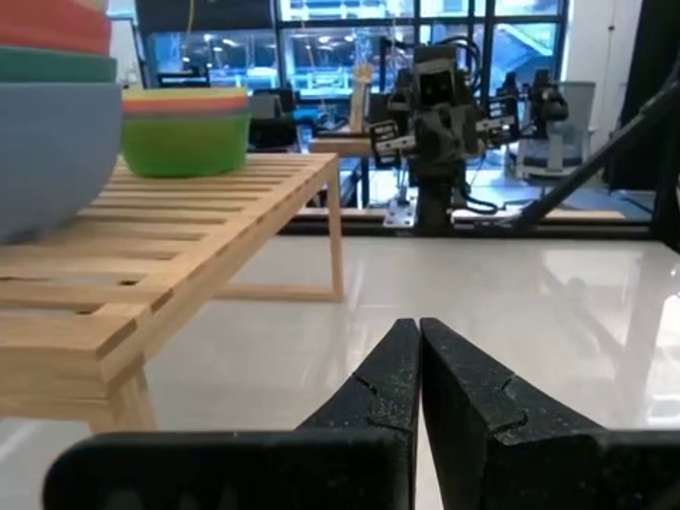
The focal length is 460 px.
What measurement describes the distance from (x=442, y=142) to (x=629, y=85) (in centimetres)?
481.8

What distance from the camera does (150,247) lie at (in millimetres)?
236

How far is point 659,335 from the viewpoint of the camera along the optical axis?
0.47 meters

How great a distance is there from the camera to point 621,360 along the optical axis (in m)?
0.42

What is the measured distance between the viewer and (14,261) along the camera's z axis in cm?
22.2

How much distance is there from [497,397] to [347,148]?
219.4 cm

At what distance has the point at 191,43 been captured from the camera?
4743 millimetres

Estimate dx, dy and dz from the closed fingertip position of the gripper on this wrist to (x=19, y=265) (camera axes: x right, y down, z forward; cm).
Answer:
(-16.3, -1.5, 10.8)

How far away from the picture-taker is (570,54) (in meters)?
4.33

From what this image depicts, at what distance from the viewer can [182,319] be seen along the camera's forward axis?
0.20 meters

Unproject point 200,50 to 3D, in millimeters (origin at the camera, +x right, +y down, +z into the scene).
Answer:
(-1402, -2067, 4745)

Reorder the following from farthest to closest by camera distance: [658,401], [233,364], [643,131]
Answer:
[643,131], [233,364], [658,401]

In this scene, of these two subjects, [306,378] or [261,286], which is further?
[261,286]

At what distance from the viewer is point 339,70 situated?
4461 mm

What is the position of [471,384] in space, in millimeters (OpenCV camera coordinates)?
(20, 20, 70)

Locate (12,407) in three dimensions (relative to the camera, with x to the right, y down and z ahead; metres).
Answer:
(-0.111, 0.052, 0.163)

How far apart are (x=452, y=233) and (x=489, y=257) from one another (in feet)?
0.31

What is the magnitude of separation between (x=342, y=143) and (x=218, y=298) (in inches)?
66.97

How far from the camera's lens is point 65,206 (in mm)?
244

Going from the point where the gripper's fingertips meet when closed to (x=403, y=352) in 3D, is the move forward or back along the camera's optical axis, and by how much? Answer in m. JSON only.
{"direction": "back", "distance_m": 0.024}

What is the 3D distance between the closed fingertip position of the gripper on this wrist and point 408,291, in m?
0.50

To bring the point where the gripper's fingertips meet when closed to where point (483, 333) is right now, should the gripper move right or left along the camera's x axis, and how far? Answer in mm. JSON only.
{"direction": "right", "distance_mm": 138}

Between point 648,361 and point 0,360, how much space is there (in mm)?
490

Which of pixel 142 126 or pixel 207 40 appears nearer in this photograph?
pixel 142 126

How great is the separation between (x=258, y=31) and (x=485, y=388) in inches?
199.78

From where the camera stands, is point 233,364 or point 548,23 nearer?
point 233,364

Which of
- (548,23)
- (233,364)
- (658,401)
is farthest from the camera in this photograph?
(548,23)
